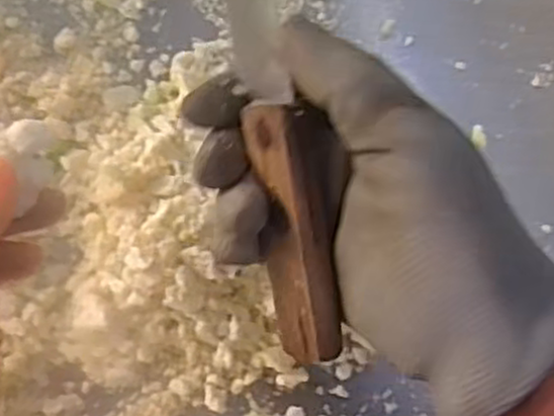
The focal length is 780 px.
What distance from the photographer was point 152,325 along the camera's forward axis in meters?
0.413

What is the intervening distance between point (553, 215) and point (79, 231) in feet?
0.902

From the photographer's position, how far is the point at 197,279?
41.3 cm

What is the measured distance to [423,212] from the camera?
9.47 inches

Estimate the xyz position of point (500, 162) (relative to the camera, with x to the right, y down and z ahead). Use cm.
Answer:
(13.3, -2.7, 47.1)

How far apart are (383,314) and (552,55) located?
0.946ft

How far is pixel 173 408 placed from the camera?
0.414 m

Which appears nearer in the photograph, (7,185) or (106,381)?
(7,185)

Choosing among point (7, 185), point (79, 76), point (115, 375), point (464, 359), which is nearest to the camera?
point (464, 359)

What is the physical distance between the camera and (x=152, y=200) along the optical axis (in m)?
0.422

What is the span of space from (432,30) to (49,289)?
28.0 centimetres

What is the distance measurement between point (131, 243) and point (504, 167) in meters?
0.225

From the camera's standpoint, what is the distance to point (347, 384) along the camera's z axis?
1.400ft

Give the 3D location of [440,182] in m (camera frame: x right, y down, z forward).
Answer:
(0.049, -0.008, 0.236)

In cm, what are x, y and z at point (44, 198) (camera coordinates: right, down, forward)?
(-9.6, -0.4, 31.7)

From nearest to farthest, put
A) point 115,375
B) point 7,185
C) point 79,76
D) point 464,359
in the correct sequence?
point 464,359
point 7,185
point 115,375
point 79,76

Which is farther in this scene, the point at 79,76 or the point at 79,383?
the point at 79,76

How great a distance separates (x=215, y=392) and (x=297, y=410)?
0.147 feet

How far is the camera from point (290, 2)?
492 mm

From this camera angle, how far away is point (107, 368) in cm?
41.7

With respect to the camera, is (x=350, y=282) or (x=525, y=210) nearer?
(x=350, y=282)

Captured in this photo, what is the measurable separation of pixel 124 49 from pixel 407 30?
0.581ft

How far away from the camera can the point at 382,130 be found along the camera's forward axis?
0.797ft
